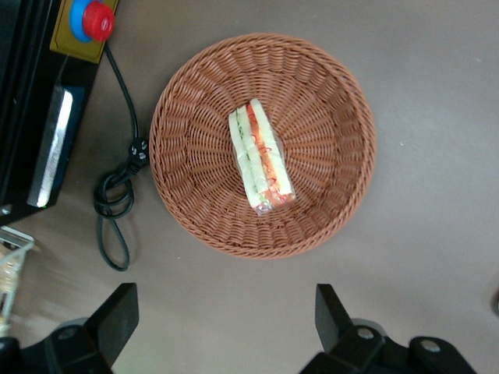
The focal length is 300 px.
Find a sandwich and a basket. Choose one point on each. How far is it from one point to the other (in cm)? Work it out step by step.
Sandwich: at (262, 165), depth: about 34.7 cm
Basket: at (195, 93), depth: about 40.6 cm
Gap across the image: about 13.4 cm
Depth gap = 40.6 - 34.7 = 5.9 cm
Total distance = sqrt(gap across the image^2 + depth gap^2) = sqrt(13.4^2 + 5.9^2) = 14.6 cm
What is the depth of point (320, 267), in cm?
48.7
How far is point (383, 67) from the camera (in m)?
0.409
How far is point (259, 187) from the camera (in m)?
0.334
